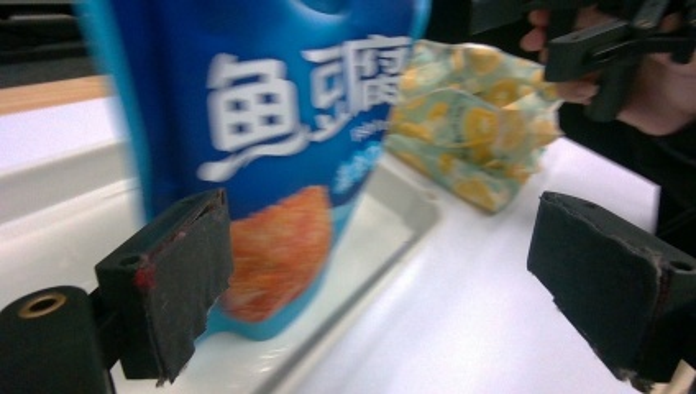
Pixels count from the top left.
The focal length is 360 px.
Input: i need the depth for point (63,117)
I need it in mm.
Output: Approx. 310 millimeters
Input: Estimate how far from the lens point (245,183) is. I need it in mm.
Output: Approx. 126 millimeters
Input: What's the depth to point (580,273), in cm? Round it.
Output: Approx. 8 centimeters
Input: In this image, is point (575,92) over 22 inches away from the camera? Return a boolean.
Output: False
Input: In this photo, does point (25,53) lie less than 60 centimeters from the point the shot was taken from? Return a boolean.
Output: False
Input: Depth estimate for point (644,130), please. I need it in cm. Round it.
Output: Approx. 29 centimeters
